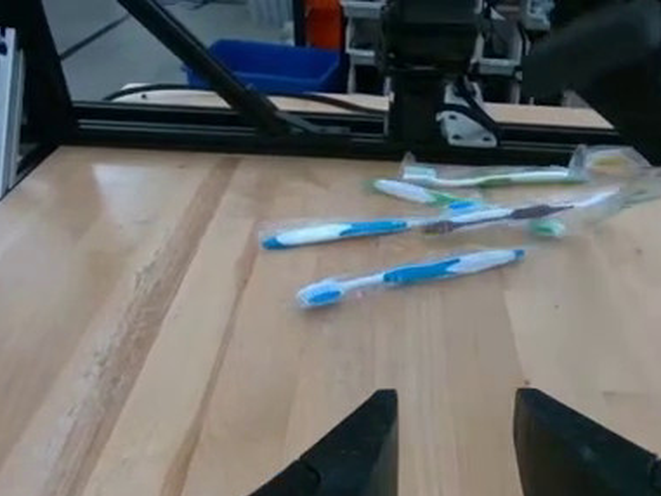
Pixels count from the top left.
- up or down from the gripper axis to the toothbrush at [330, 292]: down
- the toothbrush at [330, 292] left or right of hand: left
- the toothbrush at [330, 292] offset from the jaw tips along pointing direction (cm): 28.0
